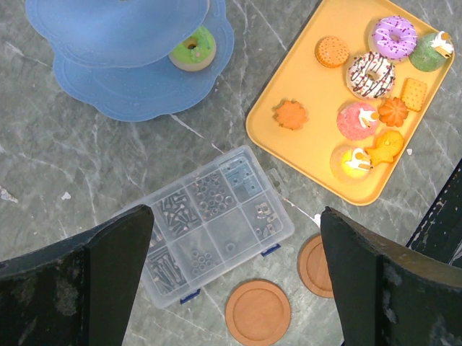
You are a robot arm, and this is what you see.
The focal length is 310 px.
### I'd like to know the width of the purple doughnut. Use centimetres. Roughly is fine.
7 centimetres

